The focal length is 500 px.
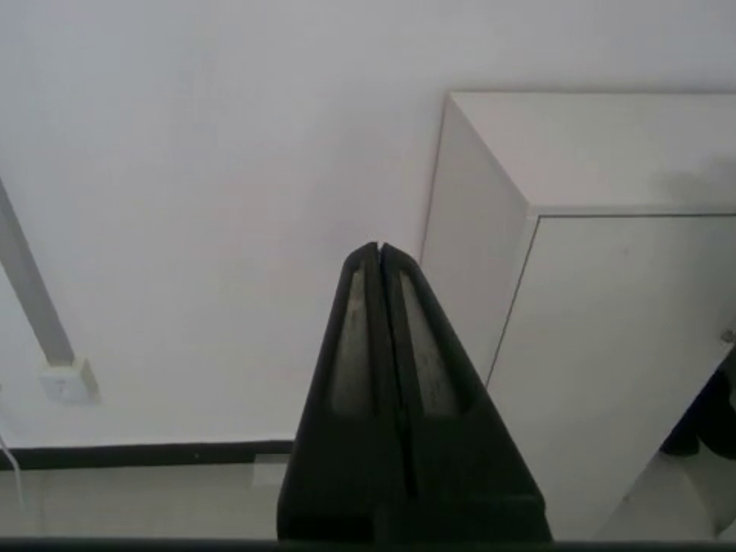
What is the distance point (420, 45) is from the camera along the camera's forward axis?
534mm

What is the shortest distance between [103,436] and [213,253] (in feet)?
1.59

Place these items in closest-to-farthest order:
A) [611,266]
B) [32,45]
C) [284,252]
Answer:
[611,266] < [32,45] < [284,252]

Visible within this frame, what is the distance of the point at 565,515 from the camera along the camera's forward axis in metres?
0.70

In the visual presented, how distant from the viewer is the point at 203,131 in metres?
0.56

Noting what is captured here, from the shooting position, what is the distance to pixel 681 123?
49.6cm

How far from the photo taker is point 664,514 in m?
0.85

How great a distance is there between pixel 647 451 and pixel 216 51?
0.66 metres

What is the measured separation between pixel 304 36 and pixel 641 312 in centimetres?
41.1

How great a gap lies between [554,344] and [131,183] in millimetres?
498

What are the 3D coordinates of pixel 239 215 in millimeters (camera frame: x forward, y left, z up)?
(633, 164, 77)

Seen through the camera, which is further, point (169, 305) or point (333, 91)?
point (169, 305)

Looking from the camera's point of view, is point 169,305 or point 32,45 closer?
point 32,45

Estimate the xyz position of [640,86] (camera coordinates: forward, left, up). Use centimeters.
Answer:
(59.6, -31.3, 21.8)

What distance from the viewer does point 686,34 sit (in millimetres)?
566

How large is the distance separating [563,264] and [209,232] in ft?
1.46

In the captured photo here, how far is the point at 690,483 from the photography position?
0.88 metres

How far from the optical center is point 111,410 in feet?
2.78

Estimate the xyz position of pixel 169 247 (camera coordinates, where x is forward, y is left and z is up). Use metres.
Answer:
(0.651, 0.263, 0.038)

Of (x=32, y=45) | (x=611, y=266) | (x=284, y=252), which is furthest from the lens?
(x=284, y=252)

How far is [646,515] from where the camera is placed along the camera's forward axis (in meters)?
0.84

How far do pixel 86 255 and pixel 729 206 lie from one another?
27.06 inches

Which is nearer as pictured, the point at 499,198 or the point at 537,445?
the point at 499,198
